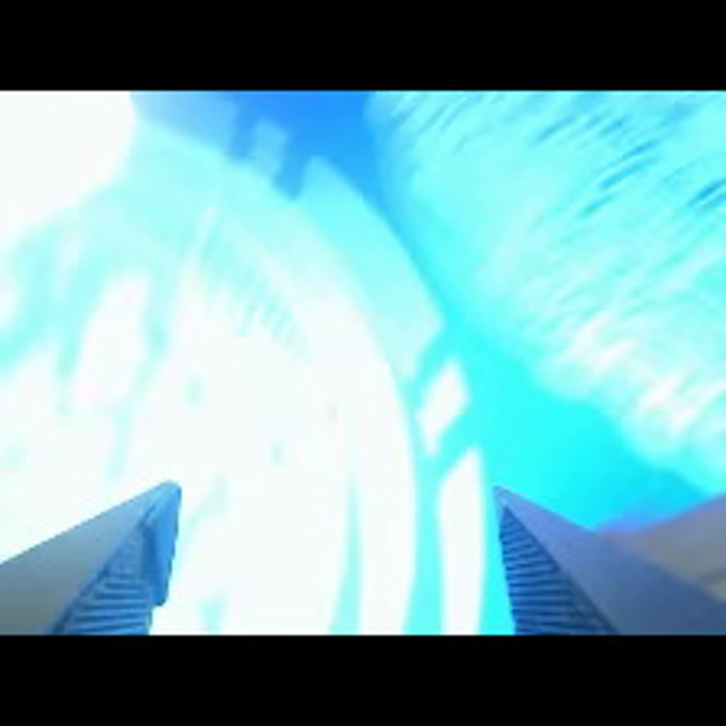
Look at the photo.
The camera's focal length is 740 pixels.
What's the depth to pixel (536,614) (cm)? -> ~14.2 cm
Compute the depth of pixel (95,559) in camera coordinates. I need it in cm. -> ~12.3 cm
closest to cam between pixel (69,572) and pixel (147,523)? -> pixel (69,572)
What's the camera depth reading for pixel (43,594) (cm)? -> ~10.9 cm
